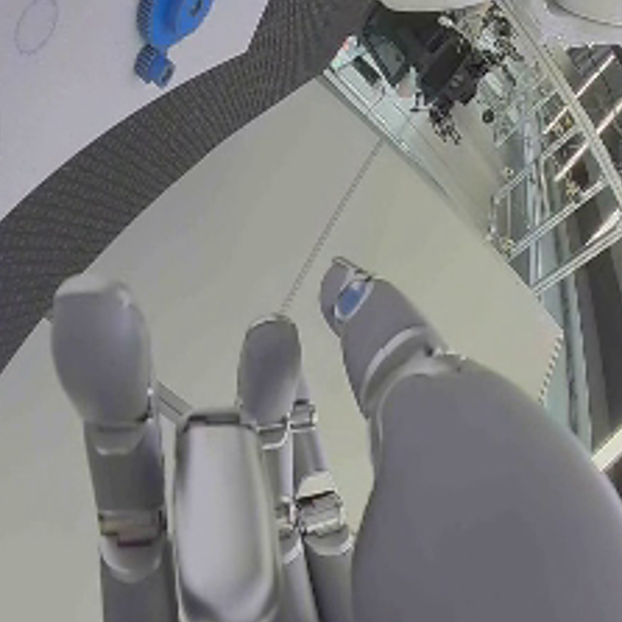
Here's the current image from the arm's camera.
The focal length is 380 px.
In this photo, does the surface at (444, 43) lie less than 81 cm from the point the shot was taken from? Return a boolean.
false
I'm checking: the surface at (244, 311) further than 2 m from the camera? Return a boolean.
false
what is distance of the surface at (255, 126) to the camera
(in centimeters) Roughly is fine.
Depth: 131 cm.
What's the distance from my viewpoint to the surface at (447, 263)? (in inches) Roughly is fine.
About 57 in from the camera.
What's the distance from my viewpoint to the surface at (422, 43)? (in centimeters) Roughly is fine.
Its depth is about 169 cm.
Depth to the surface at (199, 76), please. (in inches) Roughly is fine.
That's 13 in.
